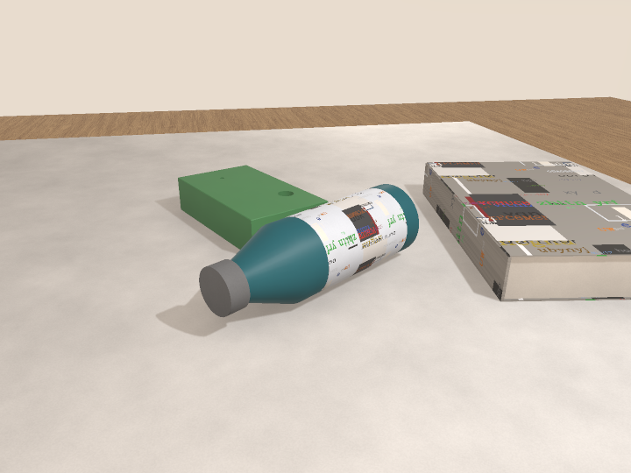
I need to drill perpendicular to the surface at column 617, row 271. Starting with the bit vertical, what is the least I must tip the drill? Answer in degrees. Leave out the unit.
90
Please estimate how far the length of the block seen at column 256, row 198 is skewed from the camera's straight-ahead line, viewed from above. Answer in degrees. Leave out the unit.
38
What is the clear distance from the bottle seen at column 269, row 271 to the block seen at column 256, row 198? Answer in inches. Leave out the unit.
1
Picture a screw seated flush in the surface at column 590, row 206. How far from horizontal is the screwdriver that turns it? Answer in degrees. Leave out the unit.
90
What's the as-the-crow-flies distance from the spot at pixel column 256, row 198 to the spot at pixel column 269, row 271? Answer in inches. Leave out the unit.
5
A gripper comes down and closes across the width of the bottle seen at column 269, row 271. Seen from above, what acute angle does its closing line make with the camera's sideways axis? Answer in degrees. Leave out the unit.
44
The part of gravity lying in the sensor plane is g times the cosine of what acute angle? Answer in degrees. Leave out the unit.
24
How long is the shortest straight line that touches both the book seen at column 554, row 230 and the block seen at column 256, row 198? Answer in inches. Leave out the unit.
4
